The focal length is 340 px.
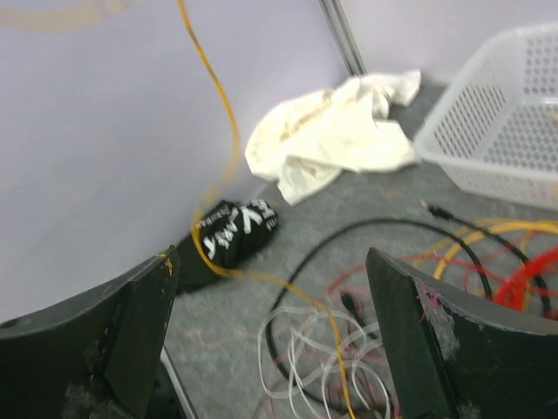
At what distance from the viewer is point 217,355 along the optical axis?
0.52 m

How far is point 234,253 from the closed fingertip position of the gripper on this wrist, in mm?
452

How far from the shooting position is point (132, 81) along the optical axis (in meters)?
0.59

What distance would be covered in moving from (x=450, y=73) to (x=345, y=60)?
0.26 metres

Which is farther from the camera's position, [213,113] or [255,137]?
[255,137]

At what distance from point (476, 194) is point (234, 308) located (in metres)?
0.40

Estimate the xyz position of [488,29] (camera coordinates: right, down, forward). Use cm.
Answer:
(34.1, -29.2, 54.4)

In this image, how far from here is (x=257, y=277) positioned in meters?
0.58

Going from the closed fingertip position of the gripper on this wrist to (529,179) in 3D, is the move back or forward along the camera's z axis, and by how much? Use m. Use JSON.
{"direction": "forward", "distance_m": 0.189}

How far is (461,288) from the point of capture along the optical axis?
1.317 feet

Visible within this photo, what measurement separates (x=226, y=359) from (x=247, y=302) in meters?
0.09

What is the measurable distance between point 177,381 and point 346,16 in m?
0.79

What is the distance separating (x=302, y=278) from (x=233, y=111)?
388 millimetres

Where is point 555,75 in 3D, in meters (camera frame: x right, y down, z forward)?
(0.394, -0.190, 0.477)

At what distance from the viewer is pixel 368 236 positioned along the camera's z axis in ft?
1.70

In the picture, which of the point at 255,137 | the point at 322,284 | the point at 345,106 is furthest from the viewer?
the point at 255,137

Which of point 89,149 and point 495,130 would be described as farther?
point 89,149

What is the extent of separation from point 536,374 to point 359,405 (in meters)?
0.37

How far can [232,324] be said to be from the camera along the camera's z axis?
54.4 centimetres

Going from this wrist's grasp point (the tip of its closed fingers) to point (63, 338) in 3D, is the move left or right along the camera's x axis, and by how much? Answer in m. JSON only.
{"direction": "left", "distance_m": 0.042}

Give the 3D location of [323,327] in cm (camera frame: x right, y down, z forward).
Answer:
(6.3, 15.9, 45.9)

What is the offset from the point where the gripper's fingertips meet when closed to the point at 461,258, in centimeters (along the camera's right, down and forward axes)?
(23.2, 4.0, 27.3)

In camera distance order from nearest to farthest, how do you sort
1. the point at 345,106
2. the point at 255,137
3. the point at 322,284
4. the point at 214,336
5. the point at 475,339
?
the point at 475,339
the point at 322,284
the point at 214,336
the point at 345,106
the point at 255,137

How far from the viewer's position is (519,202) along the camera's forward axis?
430mm

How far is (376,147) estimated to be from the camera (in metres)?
0.59

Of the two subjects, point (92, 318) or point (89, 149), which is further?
point (89, 149)

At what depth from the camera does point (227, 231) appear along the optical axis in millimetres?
594
